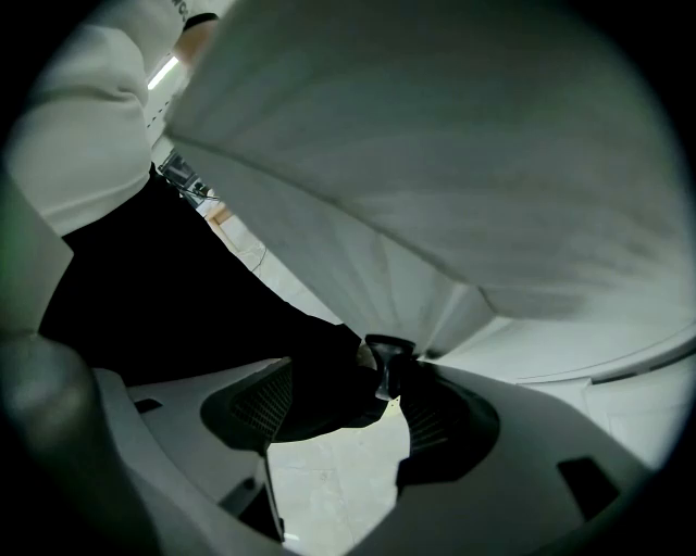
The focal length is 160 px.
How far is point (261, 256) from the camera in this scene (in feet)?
4.325

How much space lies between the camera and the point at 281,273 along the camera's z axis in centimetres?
107.8

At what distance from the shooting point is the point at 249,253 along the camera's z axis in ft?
4.774

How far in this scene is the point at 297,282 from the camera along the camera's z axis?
3.165 ft

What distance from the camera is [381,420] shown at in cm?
45.0
